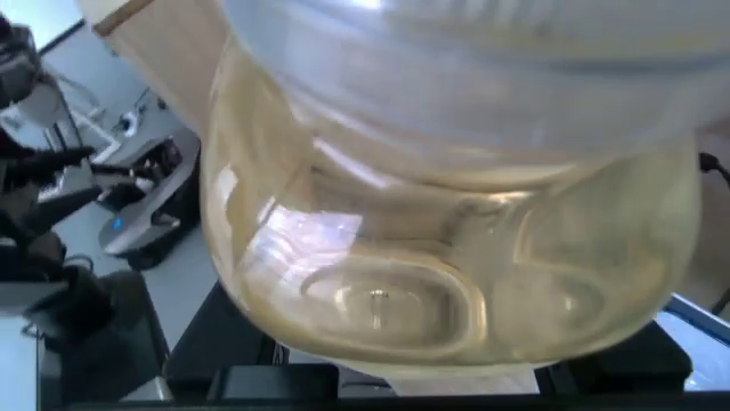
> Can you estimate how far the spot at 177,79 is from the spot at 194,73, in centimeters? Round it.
3 cm
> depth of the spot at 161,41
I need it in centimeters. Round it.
57 cm
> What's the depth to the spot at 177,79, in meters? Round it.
0.60 m
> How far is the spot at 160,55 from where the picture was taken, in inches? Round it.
23 in
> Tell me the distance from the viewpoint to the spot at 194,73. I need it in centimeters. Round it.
61 cm
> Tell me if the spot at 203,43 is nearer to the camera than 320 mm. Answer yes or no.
no
